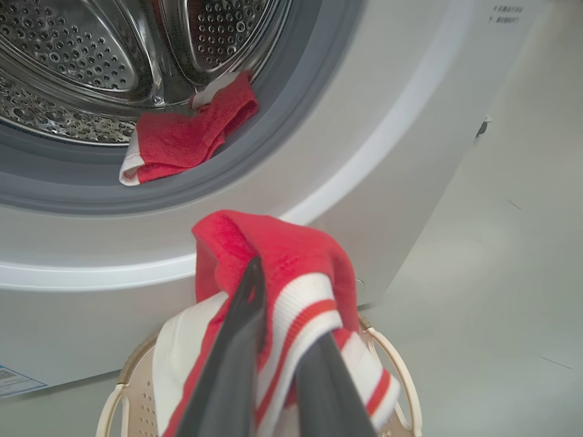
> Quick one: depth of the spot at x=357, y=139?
22.5 cm
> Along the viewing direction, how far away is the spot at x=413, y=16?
17.3 cm
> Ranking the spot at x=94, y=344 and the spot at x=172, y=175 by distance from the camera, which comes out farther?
the spot at x=94, y=344
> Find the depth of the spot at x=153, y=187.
21.0 cm
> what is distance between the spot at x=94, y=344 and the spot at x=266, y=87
31.0 cm
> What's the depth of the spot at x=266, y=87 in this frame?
20.0 cm
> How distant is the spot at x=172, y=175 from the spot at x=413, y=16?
17.7 cm
